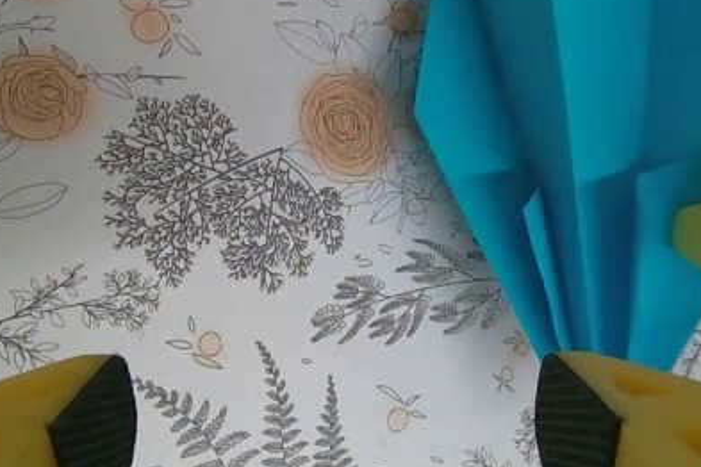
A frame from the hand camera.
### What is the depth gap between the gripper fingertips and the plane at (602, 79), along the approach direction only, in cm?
15.9 cm in the pointing direction.

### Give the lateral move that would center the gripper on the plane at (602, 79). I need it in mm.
97 mm to the right to line up with the plane at (602, 79).

